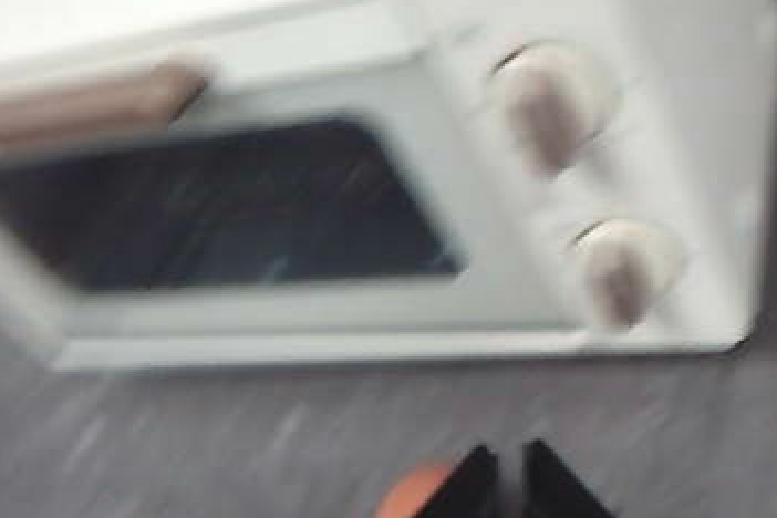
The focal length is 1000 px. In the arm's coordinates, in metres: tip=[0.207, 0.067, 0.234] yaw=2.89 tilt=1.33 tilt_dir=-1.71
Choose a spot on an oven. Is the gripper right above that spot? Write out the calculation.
Oven: at (357, 127)
Spot straight below the gripper: below the image
Gap right in the image ~ -0.076 m
Gap up in the image ~ 0.211 m
Image right, in the arm's axes = (cos(yaw), sin(yaw)) = (cos(2.89), sin(2.89)) = (-0.969, 0.249)
Image up, in the arm's axes = (-sin(yaw), cos(yaw)) = (-0.249, -0.969)
Move = gap right * image right + gap up * image up = -0.076 * (-0.969, 0.249) + 0.211 * (-0.249, -0.969) = (0.021, -0.223) m
Goal = tip + move = (0.207, 0.067) + (0.021, -0.223) = (0.228, -0.156) m
Distance to move = sqrt(0.021**2 + (-0.223)**2) = 0.224 m
Lined up (within 0.02 m)? 0.224 >= 0.02, so no
